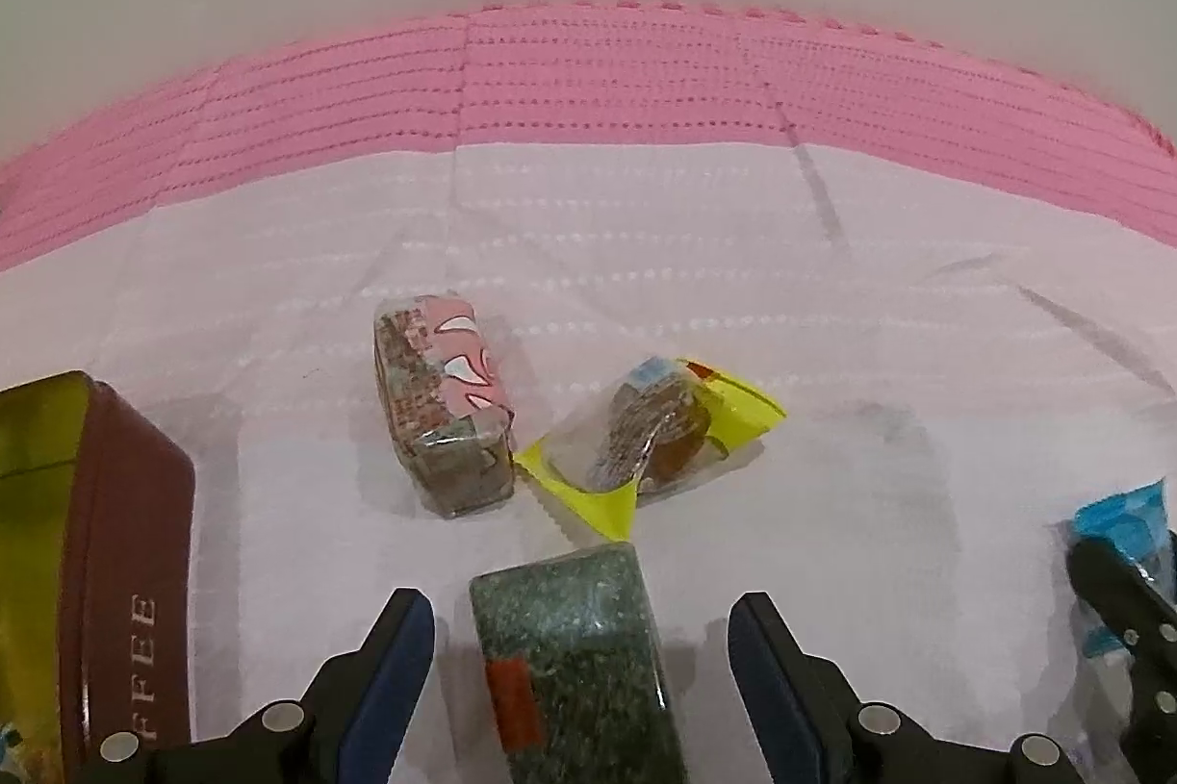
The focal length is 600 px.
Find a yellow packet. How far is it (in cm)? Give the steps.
Position in the image: (674, 417)
Opposite edges: (613, 387), (684, 481)
Span in pixels = √((684 - 613)² + (481 - 387)²) = 118 px
Physical span ≈ 2.9 cm
Distance = focal length × physical span / span in pixels = 600 × 2.9 / 118 = 14.7 cm
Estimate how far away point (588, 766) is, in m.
0.102
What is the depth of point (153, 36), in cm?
23.4
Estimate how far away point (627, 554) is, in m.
0.122
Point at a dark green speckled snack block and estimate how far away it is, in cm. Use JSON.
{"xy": [600, 755], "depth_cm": 10.3}
